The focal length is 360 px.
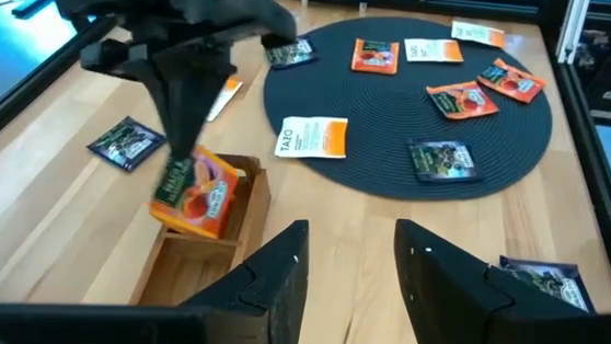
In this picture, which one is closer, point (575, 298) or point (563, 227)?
point (575, 298)

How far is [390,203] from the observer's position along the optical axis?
38.1 centimetres

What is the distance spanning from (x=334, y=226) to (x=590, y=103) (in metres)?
0.629

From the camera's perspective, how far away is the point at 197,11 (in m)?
0.220

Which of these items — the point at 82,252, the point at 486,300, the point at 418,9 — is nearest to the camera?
the point at 486,300

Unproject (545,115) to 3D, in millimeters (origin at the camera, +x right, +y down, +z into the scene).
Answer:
(316, -74, 459)

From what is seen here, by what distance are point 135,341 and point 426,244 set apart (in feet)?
0.222

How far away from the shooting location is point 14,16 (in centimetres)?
262.0

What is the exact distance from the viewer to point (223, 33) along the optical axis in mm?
230

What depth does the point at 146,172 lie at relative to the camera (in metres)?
0.415

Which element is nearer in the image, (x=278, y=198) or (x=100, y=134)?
(x=278, y=198)

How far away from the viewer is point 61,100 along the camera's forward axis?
1.647 ft

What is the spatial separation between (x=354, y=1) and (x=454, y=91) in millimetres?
281

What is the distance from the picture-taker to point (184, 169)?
0.312 metres

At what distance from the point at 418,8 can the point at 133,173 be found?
0.547 m

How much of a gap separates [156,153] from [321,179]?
20.5cm

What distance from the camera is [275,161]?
0.421 metres

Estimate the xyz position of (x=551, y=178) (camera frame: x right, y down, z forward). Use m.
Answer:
(0.280, 0.007, 0.396)

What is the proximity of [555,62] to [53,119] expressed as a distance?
733mm

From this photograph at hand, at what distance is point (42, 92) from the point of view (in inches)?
20.22

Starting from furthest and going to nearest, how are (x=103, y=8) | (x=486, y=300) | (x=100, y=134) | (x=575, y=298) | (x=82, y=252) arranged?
(x=100, y=134) > (x=82, y=252) > (x=575, y=298) > (x=103, y=8) > (x=486, y=300)

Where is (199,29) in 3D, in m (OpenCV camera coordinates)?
(-0.071, -0.096, 0.238)

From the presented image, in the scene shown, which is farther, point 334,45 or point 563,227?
point 334,45
